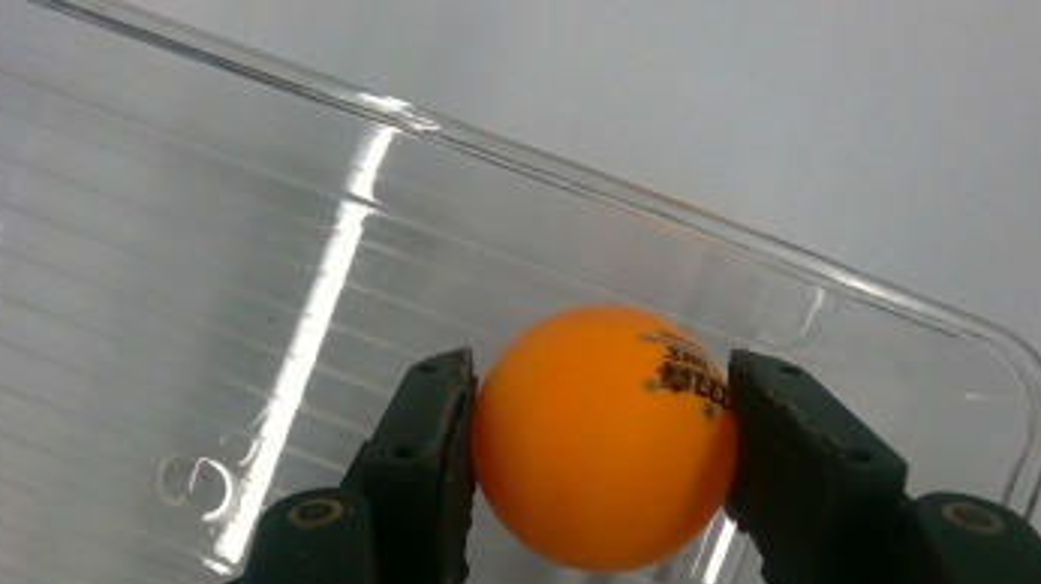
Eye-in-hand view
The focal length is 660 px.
The span of the orange ball from edge to edge is 3 cm.
